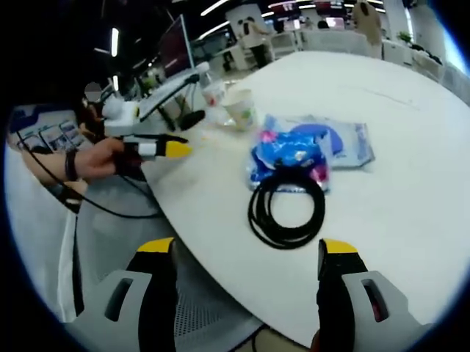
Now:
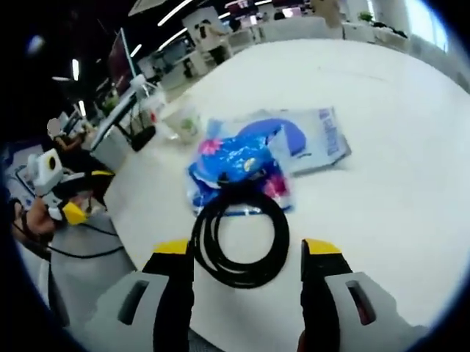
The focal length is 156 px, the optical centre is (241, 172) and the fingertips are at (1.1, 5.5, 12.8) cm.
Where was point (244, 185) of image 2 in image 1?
[295, 170]
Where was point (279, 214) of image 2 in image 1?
[319, 195]
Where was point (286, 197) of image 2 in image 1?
[326, 183]
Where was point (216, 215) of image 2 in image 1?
[269, 190]
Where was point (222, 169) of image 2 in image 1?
[278, 155]
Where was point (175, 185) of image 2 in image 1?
[233, 162]
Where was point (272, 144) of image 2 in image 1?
[322, 144]
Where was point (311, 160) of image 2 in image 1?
[345, 160]
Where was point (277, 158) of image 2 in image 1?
[324, 153]
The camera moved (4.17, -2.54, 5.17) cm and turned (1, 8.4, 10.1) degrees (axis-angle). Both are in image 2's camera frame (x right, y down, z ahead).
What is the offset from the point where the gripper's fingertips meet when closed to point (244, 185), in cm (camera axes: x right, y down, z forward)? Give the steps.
In image 1: (295, 170)
Lens distortion: too large to triangulate
Depth by eye ~ 16.9 cm
Right of the camera = (x - centre x) * depth / focal length = (244 - 241) * 16.9 / 156 = 0.3 cm
Down from the camera = (y - centre y) * depth / focal length = (185 - 172) * 16.9 / 156 = 1.4 cm
Offset = (right, down, depth) - fingertips = (0.3, 1.4, 16.9) - (1.1, 5.5, 12.8) = (-0.8, -4.1, 4.1) cm
If I closed now, would that point be between the fingertips? no
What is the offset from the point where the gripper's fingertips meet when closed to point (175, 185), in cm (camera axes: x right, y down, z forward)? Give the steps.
In image 1: (233, 162)
Lens distortion: too large to triangulate
Depth by eye ~ 24.3 cm
Right of the camera ~ -10.9 cm
Down from the camera ~ 2.2 cm
Offset = (right, down, depth) - fingertips = (-10.9, 2.2, 24.3) - (1.1, 5.5, 12.8) = (-12.0, -3.3, 11.5) cm
If I closed now, would that point be between the fingertips? no
